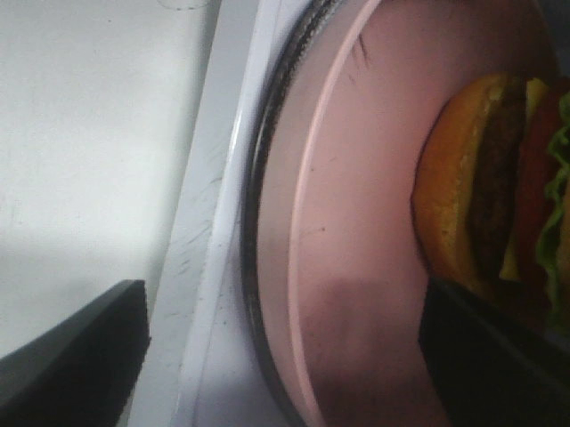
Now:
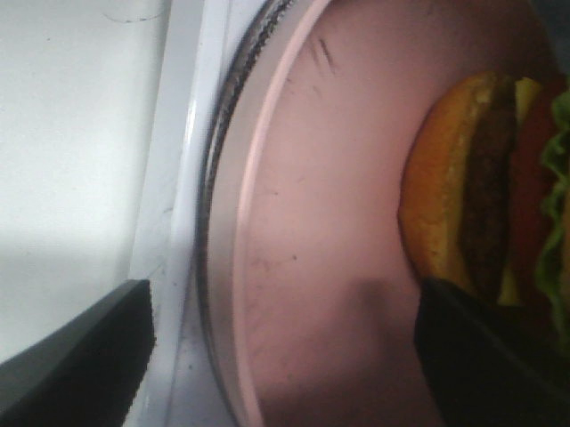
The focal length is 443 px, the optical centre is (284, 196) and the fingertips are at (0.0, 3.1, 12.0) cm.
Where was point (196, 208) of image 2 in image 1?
[244, 177]
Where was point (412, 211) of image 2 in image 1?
[425, 195]
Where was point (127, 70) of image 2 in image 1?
[176, 55]
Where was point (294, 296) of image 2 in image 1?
[321, 264]
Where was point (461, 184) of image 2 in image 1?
[473, 171]
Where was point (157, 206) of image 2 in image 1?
[204, 178]
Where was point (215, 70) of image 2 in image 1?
[265, 57]
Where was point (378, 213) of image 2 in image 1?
[395, 196]
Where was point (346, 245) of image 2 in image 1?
[367, 223]
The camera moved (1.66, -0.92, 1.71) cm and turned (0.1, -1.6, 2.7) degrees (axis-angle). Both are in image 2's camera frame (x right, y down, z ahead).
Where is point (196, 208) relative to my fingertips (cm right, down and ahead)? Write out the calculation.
In image 1: (244, 177)
Lens distortion: small
With the camera's turn undone = (244, 177) rotated by (-0.1, 1.6, -2.7) degrees = (256, 179)
Shift in x = 256 - 196 = 60 px
Pixels from centre = 256 - 284 = -28 px
Depth = (focal length × move right - pixels from centre × move ahead) / shift = (443 × 1.66 - (-28) × 1.71) / 60 = (735.38 - (-47.88)) / 60 = 783.26 / 60 = 13.1 cm
Right of the camera = (x - centre x) × depth / focal length = (196 - 284) × 13.1 / 443 = -2.6 cm
Down from the camera = (y - centre y) × depth / focal length = (208 - 196) × 13.1 / 443 = 0.4 cm
Offset = (right, down, depth) - fingertips = (-2.6, 0.4, 13.1) - (0.0, 3.1, 12.0) = (-2.6, -2.7, 1.1) cm
Would closing now pinch that exact spot? no
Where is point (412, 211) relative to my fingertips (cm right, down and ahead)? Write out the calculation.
In image 1: (425, 195)
Lens distortion: small
With the camera's turn undone = (425, 195) rotated by (-0.1, 1.6, -2.7) degrees = (439, 189)
Shift in x = 439 - 412 = 27 px
Pixels from centre = 439 - 284 = 155 px
Depth = (focal length × move right - pixels from centre × move ahead) / shift = (443 × 1.66 - 155 × 1.71) / 27 = (735.38 - 265.05) / 27 = 470.33 / 27 = 17.4 cm
Right of the camera = (x - centre x) × depth / focal length = (412 - 284) × 17.4 / 443 = 5.0 cm
Down from the camera = (y - centre y) × depth / focal length = (211 - 196) × 17.4 / 443 = 0.6 cm
Offset = (right, down, depth) - fingertips = (5.0, 0.6, 17.4) - (0.0, 3.1, 12.0) = (5.0, -2.5, 5.4) cm
Would closing now pinch that exact spot? no
